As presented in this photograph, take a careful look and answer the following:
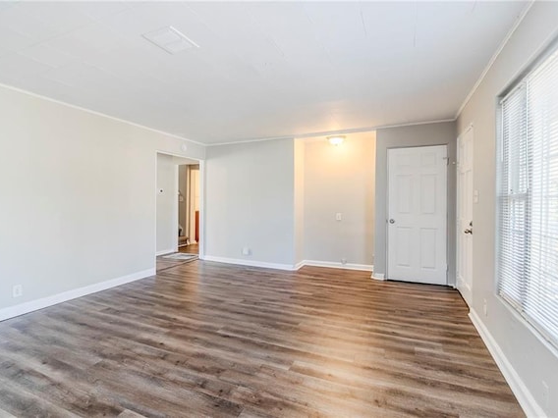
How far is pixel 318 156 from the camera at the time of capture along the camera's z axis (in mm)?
5716

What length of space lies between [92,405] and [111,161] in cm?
334

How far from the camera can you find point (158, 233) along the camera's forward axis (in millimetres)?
7013

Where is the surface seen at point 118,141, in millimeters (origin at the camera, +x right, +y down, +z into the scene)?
(-2381, -996, 4331)

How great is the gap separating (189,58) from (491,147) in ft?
8.76

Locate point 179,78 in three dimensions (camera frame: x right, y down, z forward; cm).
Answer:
(-97, -128, 286)

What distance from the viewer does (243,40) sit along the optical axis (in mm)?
2214

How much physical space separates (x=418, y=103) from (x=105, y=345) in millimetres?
4217

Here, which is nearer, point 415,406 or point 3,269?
point 415,406

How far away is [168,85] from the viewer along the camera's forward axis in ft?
10.0

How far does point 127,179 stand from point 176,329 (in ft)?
8.67

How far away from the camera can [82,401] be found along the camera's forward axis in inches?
72.5

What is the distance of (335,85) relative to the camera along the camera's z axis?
3075 mm

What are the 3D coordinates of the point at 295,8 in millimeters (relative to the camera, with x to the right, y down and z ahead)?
(101, -1264, 1852)

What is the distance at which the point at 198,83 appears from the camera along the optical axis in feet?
9.90

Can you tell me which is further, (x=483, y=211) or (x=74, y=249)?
(x=74, y=249)

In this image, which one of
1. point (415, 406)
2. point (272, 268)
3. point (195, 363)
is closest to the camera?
point (415, 406)

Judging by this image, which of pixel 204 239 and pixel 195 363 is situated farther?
pixel 204 239

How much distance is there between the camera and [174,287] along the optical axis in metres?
4.30

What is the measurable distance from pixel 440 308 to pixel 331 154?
10.5 ft

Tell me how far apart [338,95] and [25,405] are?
12.2ft

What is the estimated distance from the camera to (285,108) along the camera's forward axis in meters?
3.80

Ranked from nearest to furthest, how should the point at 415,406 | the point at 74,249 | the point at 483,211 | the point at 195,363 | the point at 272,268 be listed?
the point at 415,406
the point at 195,363
the point at 483,211
the point at 74,249
the point at 272,268
